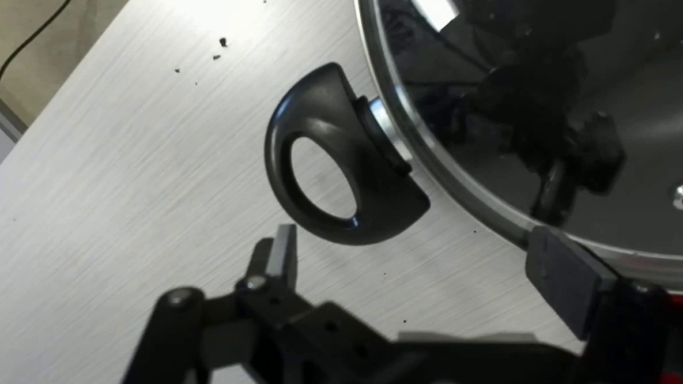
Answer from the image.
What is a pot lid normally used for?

Covering food while it cooks.

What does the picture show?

It shows a robot gripper near the black handle of a glass-lidded pot or pan on a light surface.

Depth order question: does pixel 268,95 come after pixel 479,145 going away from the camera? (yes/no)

Yes

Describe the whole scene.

A pot or pan with a glass lid sits on a light, brushed-looking surface, with its black loop handle sticking out to the side. Black gripper fingers reach in from the bottom of the view. A few dark crumbs are scattered on the surface, and a bit of floor with a dark cable shows in the top left corner.

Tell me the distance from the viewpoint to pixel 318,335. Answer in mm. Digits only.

89

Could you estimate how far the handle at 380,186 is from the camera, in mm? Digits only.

182

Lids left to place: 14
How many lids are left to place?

There are 14 lids left to place.

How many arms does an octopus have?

An octopus has eight arms.

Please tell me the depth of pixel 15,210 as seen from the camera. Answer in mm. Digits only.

371

